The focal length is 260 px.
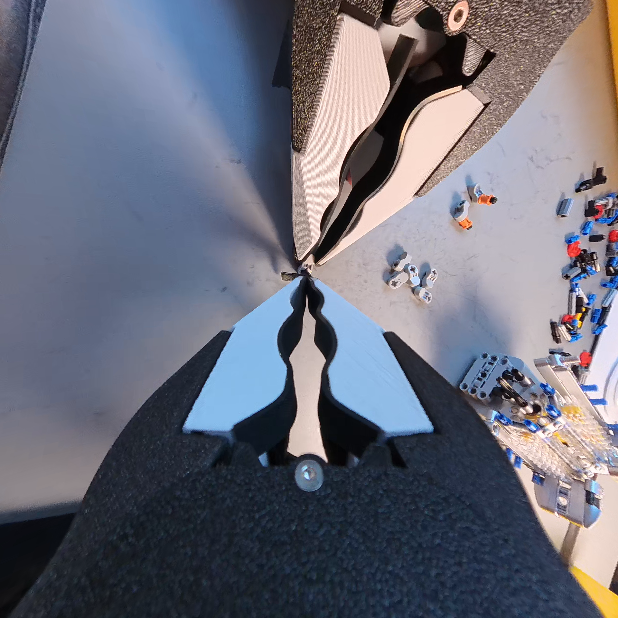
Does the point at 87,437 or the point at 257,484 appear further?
the point at 87,437

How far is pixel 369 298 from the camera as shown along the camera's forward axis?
186 millimetres

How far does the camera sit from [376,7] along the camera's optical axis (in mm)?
76

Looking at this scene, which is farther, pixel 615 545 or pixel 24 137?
pixel 615 545

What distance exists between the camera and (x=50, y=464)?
0.133 metres

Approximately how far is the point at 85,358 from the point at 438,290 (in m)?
0.233

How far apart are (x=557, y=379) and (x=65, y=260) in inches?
12.39

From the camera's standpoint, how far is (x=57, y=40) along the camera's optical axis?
11.4cm

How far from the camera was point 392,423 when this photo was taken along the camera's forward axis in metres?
0.066

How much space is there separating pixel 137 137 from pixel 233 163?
0.046 m

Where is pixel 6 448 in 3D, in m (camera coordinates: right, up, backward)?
(-0.147, -0.068, -0.126)

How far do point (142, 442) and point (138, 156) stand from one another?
13.5cm

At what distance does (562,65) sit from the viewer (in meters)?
0.221

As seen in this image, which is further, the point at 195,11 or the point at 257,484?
the point at 195,11

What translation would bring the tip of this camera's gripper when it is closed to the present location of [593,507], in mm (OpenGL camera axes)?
(205, -158, -35)

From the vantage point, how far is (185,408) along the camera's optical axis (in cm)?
6.9

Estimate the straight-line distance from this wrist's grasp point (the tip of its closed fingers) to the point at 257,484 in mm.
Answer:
114

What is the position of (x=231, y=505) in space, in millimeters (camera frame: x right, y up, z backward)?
(-14, -36, -47)

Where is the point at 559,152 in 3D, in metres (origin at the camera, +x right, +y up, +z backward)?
(0.226, 0.141, -0.234)

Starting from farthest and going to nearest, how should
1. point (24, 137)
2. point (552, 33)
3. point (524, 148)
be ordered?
1. point (524, 148)
2. point (24, 137)
3. point (552, 33)

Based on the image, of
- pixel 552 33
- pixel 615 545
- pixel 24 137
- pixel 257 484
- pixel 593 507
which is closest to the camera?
pixel 257 484

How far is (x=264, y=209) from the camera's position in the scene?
0.504 feet

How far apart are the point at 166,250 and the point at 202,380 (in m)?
0.093

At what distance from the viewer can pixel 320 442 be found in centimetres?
18.8

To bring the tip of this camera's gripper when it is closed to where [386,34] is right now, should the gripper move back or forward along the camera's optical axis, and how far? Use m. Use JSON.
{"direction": "back", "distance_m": 0.063}

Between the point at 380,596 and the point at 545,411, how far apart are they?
213 millimetres

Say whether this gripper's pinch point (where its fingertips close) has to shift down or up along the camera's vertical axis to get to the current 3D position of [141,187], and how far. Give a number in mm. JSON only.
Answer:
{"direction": "up", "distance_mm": 47}
